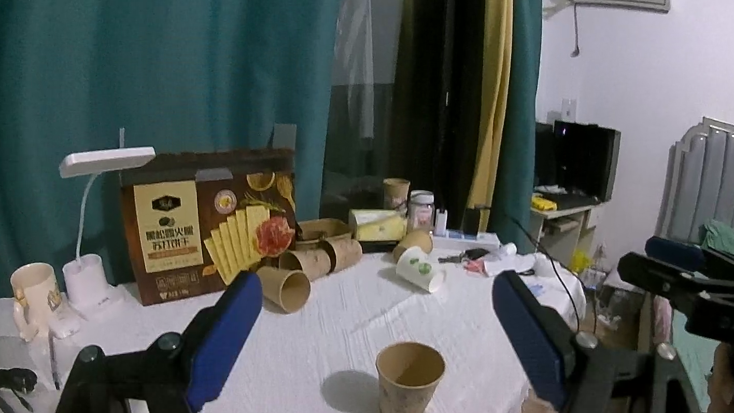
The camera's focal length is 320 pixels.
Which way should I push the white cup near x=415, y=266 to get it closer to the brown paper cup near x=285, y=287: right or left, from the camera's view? left
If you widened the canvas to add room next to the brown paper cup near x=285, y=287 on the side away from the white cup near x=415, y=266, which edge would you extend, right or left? left
